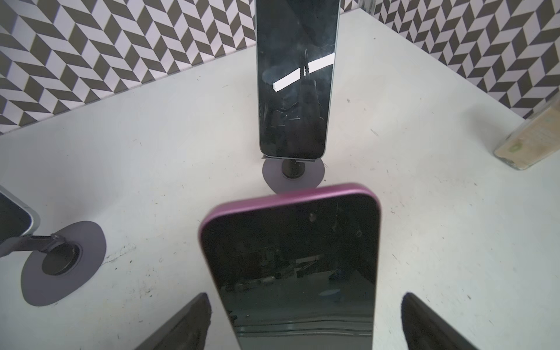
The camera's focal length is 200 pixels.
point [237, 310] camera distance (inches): 3.6
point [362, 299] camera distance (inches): 3.8
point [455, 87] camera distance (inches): 13.8
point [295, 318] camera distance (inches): 3.9
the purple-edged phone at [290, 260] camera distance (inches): 3.3
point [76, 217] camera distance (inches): 9.8
